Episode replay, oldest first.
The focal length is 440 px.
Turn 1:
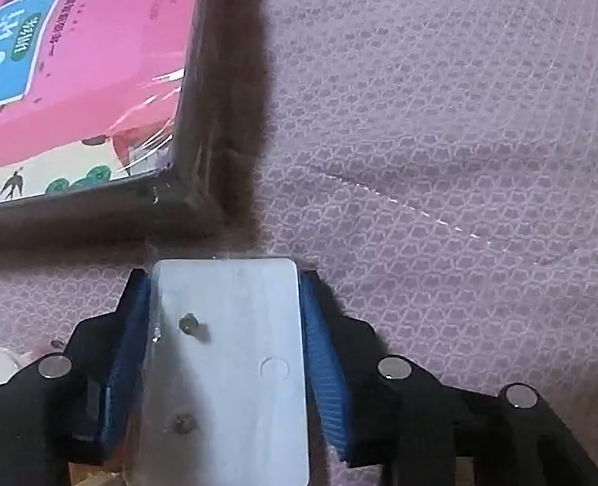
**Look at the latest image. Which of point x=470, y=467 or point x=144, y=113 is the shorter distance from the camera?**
point x=470, y=467

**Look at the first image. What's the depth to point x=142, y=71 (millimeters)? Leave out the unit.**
154

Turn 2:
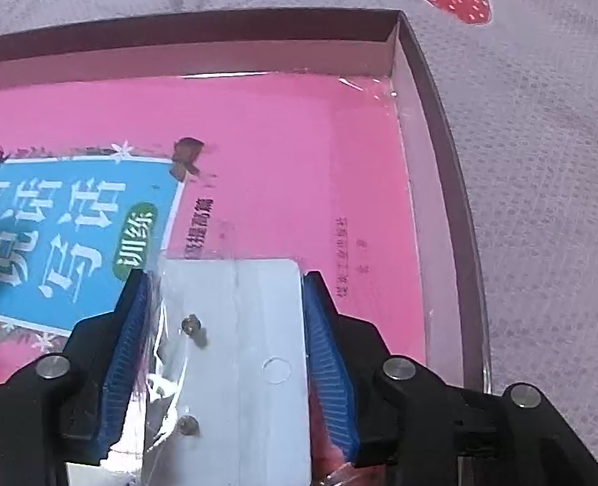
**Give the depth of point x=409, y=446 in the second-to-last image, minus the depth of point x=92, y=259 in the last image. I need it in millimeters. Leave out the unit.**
-90

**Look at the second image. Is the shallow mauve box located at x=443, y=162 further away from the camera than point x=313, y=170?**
no

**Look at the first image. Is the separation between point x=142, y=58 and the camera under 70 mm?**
no

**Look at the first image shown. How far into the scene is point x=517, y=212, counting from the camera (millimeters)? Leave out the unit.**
113

